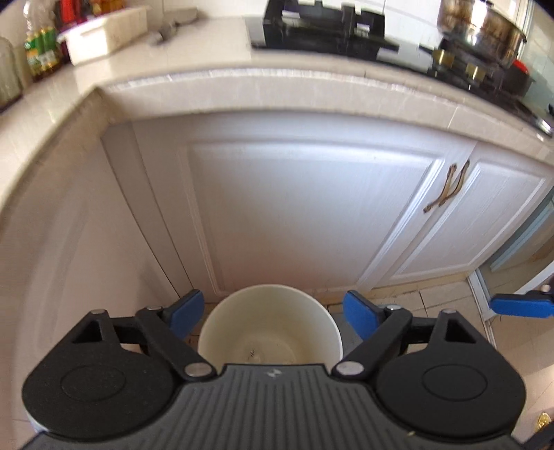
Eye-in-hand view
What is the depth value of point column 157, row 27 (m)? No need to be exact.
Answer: 0.46
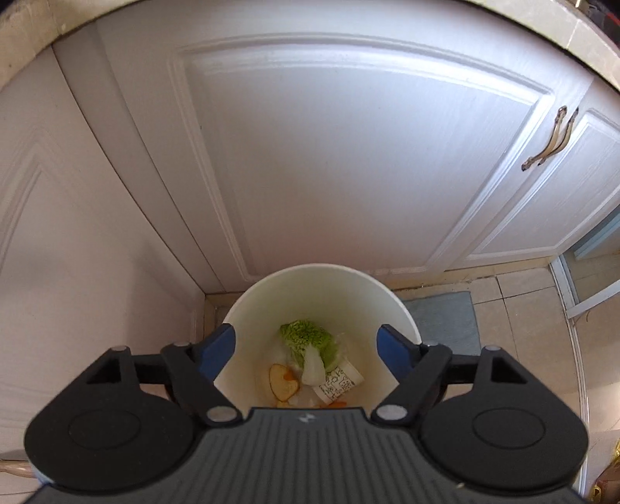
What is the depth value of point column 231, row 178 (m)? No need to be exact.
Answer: 0.37
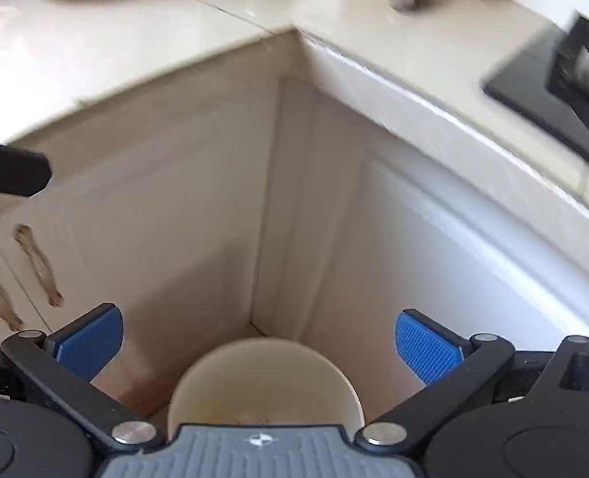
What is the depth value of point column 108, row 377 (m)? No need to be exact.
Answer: 0.66
